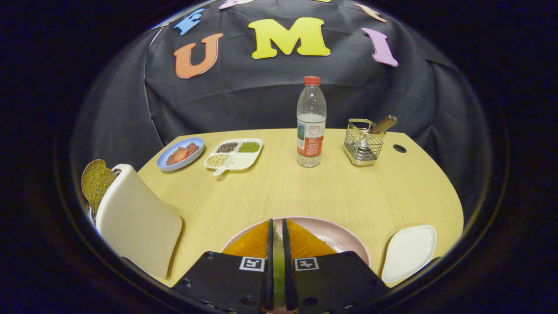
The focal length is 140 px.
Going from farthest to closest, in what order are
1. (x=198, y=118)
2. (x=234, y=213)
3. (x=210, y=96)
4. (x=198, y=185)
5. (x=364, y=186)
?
1. (x=198, y=118)
2. (x=210, y=96)
3. (x=198, y=185)
4. (x=364, y=186)
5. (x=234, y=213)

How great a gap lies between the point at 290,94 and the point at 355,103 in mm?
318

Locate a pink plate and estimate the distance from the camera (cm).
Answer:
(344,237), 15.1 cm

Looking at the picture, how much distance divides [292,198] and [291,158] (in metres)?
0.15

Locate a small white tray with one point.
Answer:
(409, 252)

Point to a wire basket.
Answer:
(364,143)

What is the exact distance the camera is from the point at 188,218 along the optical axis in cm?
21.8

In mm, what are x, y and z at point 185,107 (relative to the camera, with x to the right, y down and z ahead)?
(-549, -343, 588)

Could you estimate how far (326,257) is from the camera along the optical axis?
0.211ft

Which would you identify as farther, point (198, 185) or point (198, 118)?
point (198, 118)

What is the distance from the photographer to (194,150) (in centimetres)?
43.0

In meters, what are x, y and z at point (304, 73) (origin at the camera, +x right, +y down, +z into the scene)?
(0.097, -0.448, 0.507)

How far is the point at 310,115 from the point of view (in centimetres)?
26.3

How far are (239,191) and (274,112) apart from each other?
0.48 meters

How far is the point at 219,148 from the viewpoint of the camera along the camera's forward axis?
0.44 metres

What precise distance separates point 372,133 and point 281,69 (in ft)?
1.67

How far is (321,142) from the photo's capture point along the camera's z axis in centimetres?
31.4

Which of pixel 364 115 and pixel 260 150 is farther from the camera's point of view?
pixel 364 115

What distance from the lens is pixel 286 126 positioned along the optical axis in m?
0.68

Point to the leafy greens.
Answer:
[277,261]

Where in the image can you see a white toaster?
[135,222]

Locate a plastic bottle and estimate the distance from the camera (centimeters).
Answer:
[311, 126], 27.6 centimeters

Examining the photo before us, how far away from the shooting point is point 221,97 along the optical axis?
58.2 cm
